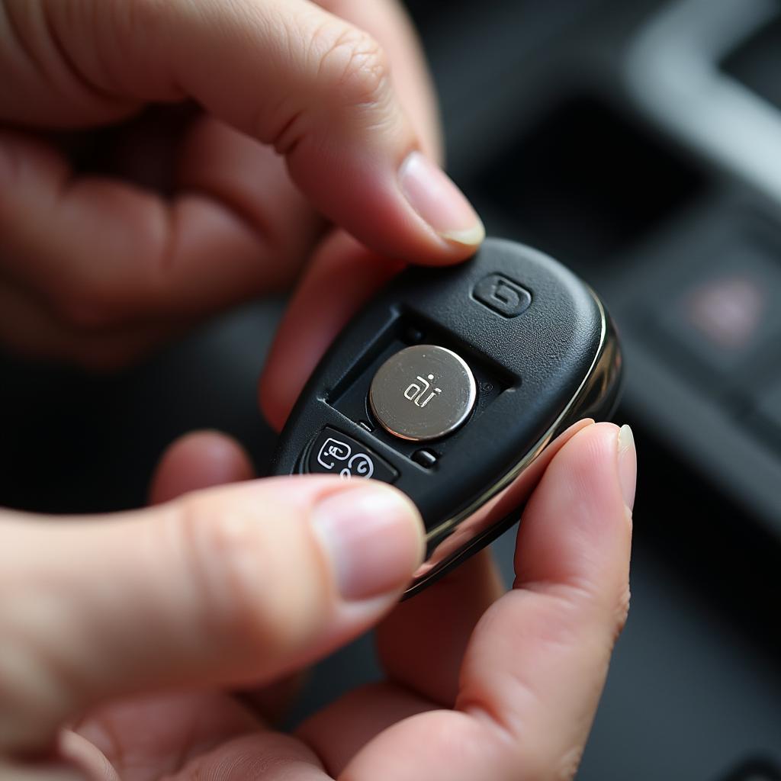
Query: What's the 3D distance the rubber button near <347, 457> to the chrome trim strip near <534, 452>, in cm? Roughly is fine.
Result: 3
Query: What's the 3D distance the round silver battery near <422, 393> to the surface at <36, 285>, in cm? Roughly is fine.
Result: 12
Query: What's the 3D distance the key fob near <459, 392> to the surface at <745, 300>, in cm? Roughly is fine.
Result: 10
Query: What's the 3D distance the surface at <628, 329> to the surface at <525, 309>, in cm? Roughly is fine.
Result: 6
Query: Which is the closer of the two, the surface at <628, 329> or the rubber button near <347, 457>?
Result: rubber button near <347, 457>
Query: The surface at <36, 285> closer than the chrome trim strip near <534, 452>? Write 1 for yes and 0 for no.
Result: 0
